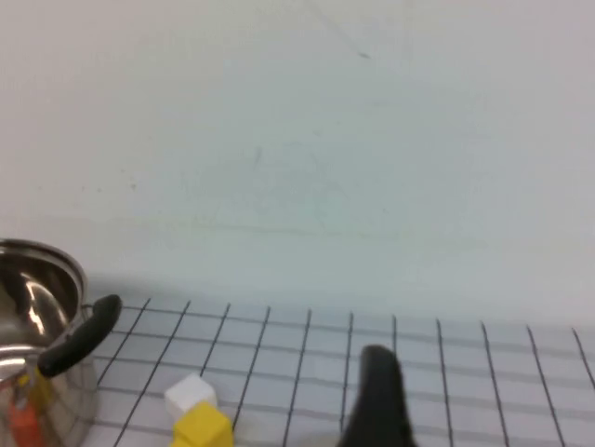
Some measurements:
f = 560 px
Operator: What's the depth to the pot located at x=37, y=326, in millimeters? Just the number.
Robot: 558
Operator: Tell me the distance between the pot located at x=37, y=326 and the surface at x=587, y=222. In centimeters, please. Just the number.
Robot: 55.4
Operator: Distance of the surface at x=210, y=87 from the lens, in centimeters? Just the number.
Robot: 55.8
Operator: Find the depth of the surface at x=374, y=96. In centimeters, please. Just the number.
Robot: 53.9
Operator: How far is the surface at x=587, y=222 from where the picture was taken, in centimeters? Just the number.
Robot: 57.0
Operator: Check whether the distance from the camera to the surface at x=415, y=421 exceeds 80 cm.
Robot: Nope
